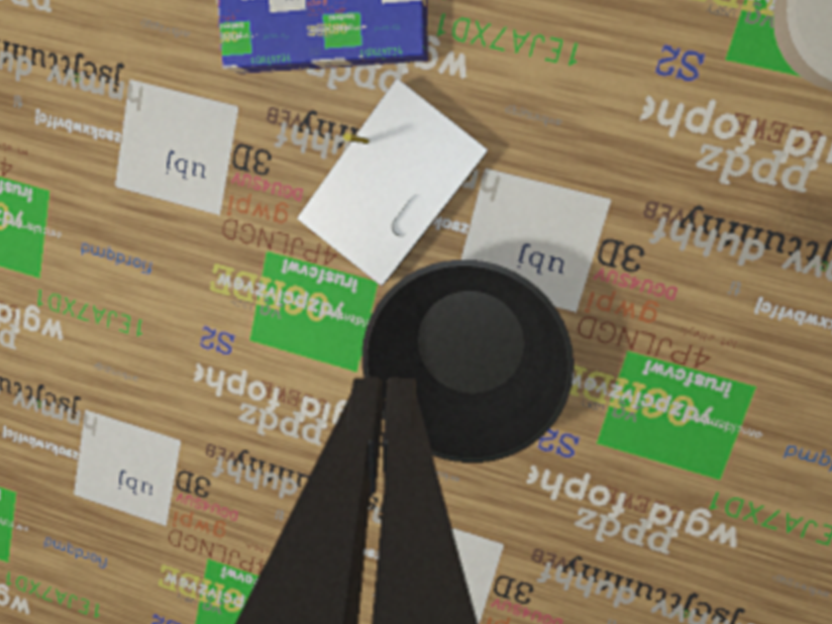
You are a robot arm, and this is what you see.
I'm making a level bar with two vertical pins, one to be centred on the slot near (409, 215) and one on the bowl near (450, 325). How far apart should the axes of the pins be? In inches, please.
3.6 in
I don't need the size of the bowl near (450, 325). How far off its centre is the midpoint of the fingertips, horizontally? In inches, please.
2.0 in
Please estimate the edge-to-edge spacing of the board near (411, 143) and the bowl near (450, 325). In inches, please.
0.7 in
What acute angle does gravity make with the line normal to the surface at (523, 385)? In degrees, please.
56°
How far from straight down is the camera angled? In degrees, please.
16°
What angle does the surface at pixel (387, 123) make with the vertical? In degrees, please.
90°
